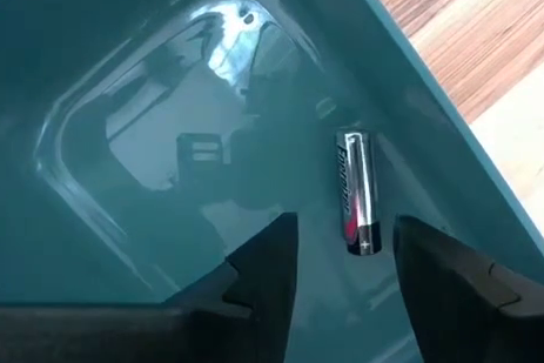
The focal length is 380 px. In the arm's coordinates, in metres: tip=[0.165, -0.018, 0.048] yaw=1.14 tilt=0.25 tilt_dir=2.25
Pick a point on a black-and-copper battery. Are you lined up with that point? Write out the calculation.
Black-and-copper battery: pixel (360, 212)
Spot straight below the gripper: (322, 201)
Error right in the picture ≈ 0.011 m
Error up in the picture ≈ 0.000 m
Picture right, in the arm's axes = (cos(yaw), sin(yaw)) = (cos(1.14), sin(1.14)) = (0.418, 0.909)
Picture up, in the arm's axes = (-sin(yaw), cos(yaw)) = (-0.909, 0.418)
Move = error right · picture right + error up · picture up = 0.011 · (0.418, 0.909) + 0.000 · (-0.909, 0.418) = (0.005, 0.010) m
Goal = tip + move = (0.165, -0.018) + (0.005, 0.010) = (0.170, -0.008) m
Length of the move = √(0.005² + 0.010²) = 0.011 m
Lined up (within 0.02 m)? 0.011 < 0.02, so yes
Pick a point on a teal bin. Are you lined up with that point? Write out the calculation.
Teal bin: pixel (150, 79)
Spot straight below the gripper: (322, 201)
Error right in the picture ≈ -0.067 m
Error up in the picture ≈ 0.050 m
Picture right, in the arm's axes = (cos(yaw), sin(yaw)) = (cos(1.14), sin(1.14)) = (0.418, 0.909)
Picture up, in the arm's axes = (-sin(yaw), cos(yaw)) = (-0.909, 0.418)
Move = error right · picture right + error up · picture up = -0.067 · (0.418, 0.909) + 0.050 · (-0.909, 0.418) = (-0.073, -0.040) m
Goal = tip + move = (0.165, -0.018) + (-0.073, -0.040) = (0.092, -0.058) m
Length of the move = √((-0.073)² + (-0.040)²) = 0.083 m
Lined up (within 0.02 m)? 0.083 ≥ 0.02, so no
